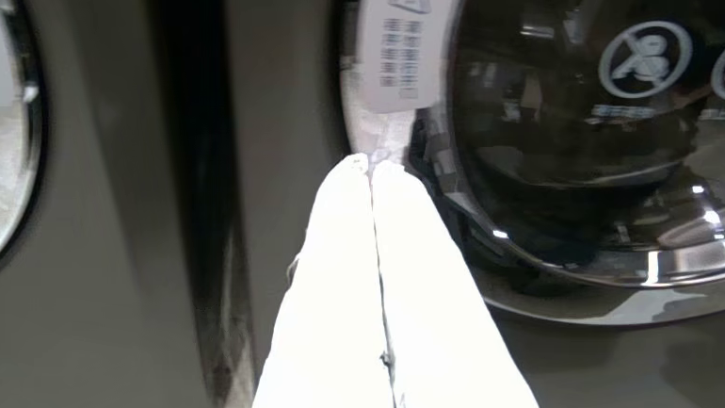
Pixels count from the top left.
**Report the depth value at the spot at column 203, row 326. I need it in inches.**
About 24 inches.

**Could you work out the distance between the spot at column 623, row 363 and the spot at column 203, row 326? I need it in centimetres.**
About 43 centimetres.

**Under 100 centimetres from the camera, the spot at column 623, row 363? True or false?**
True

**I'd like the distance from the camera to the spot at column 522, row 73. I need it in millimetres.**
The depth is 411 millimetres.

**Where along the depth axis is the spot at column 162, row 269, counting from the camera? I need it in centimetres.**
I'd estimate 52 centimetres.

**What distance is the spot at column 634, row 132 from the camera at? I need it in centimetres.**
45 centimetres from the camera.

